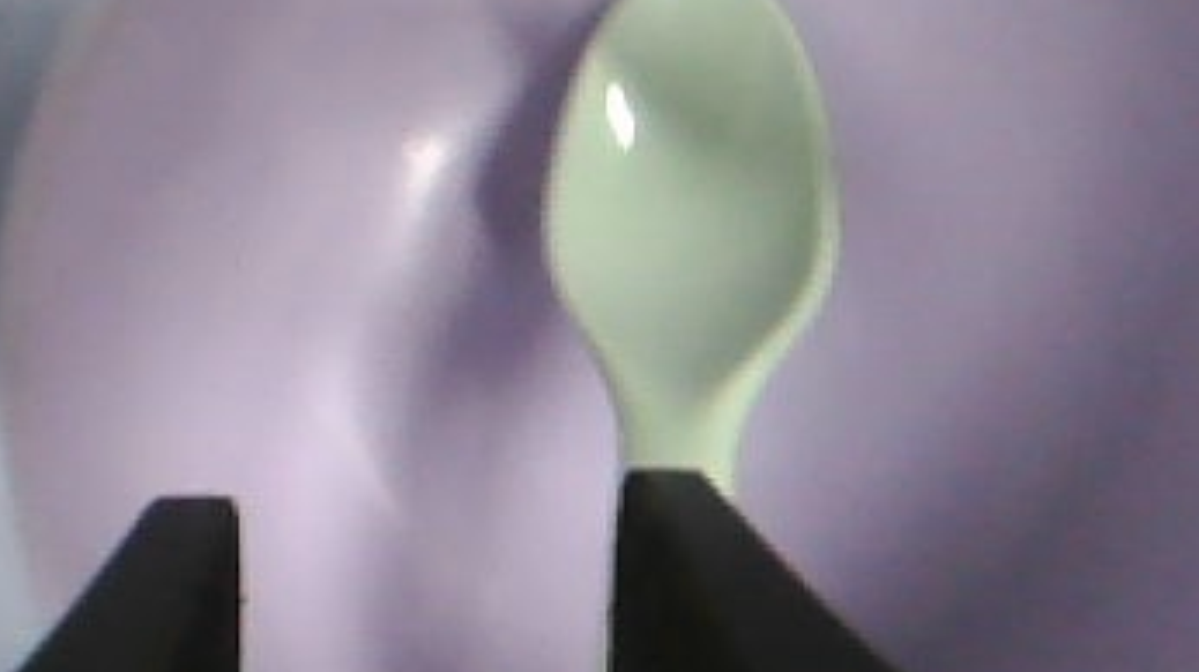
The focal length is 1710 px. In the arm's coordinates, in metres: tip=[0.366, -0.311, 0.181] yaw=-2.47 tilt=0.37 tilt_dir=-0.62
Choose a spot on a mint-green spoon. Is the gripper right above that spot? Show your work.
Mint-green spoon: pixel (691, 219)
Going straight down, the gripper lands at: (487, 389)
Gap right in the picture ≈ 0.024 m
Gap up in the picture ≈ 0.022 m
Picture right, in the arm's axes = (cos(yaw), sin(yaw)) = (cos(-2.47), sin(-2.47)) = (-0.783, -0.622)
Picture up, in the arm's axes = (-sin(yaw), cos(yaw)) = (0.622, -0.783)
Move = gap right · picture right + gap up · picture up = 0.024 · (-0.783, -0.622) + 0.022 · (0.622, -0.783) = (-0.005, -0.032) m
New position = tip + move = (0.366, -0.311) + (-0.005, -0.032) = (0.361, -0.343) m
Length of the move = √((-0.005)² + (-0.032)²) = 0.032 m
Lined up (within 0.02 m)? 0.032 ≥ 0.02, so no
